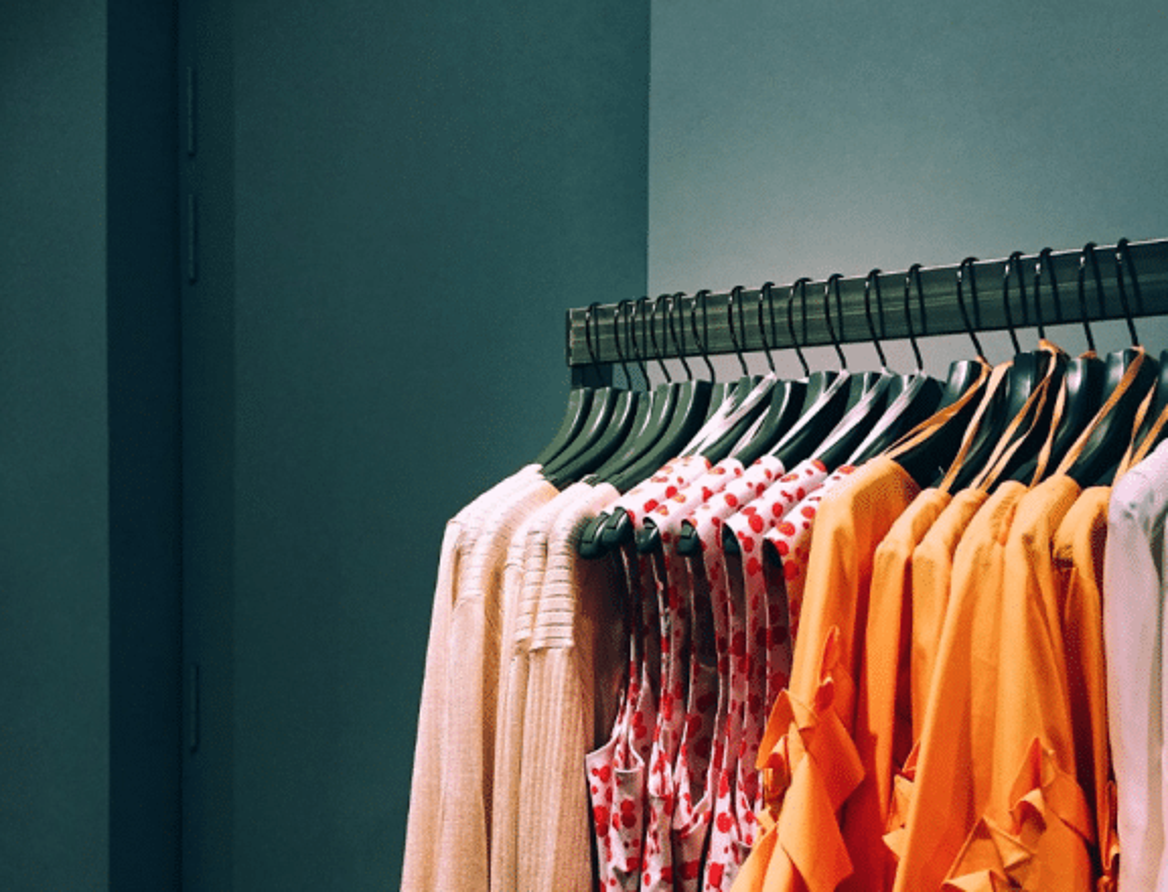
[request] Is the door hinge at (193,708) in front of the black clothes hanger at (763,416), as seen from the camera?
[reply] no
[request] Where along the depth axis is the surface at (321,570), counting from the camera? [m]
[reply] 2.28 metres
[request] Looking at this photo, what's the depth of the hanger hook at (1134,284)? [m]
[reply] 1.68 metres
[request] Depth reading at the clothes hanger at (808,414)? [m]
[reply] 1.82 metres
